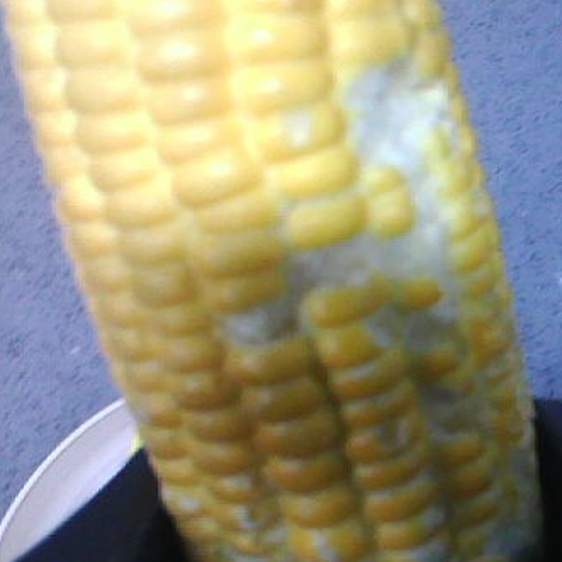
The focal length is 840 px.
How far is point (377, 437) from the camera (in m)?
0.081
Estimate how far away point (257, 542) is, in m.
0.081
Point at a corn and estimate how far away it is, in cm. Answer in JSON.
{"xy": [245, 107], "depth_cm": 7.2}
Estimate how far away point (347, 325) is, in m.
0.078
